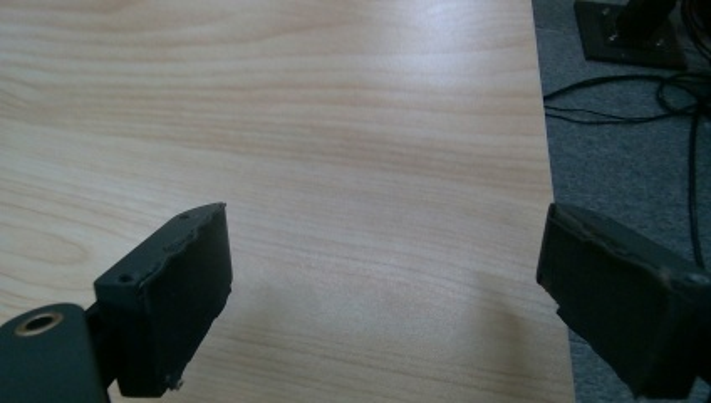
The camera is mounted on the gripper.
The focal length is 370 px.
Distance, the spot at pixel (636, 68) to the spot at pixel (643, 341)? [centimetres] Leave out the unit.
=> 149.8
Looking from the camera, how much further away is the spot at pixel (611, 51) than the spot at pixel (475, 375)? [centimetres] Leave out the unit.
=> 106.6
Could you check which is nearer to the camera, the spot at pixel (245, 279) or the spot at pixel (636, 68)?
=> spot at pixel (245, 279)
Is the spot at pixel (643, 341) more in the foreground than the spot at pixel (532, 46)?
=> Yep.
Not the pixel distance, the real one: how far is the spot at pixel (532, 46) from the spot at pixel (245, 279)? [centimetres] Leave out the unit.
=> 16.6
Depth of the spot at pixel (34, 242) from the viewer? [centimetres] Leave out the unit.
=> 12.2
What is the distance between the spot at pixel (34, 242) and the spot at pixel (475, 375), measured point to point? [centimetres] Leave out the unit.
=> 14.9
